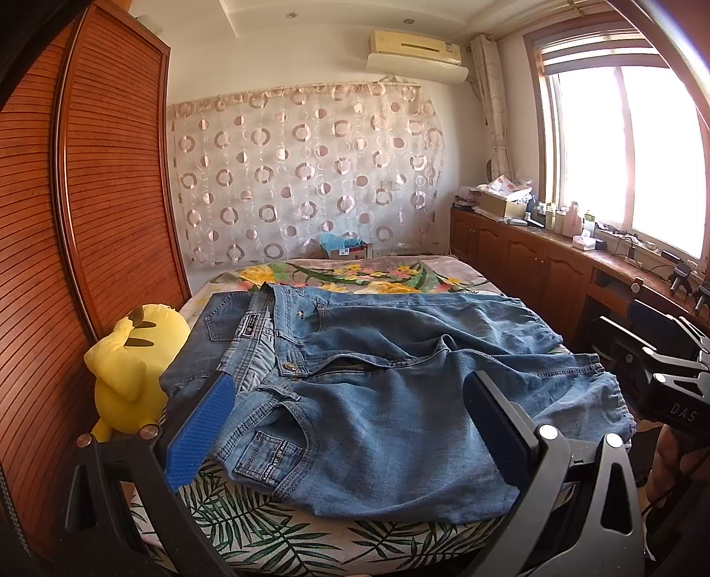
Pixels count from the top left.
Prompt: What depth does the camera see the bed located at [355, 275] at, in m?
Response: About 1.453m from the camera.

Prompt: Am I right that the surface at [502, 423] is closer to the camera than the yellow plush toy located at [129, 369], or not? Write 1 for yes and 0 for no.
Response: 1

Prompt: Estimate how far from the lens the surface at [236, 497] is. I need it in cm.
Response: Depth: 20.4cm.

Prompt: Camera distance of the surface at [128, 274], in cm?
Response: Around 74.3cm.

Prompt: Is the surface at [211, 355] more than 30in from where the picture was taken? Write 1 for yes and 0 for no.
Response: 0

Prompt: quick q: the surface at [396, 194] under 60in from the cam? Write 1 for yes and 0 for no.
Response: 0

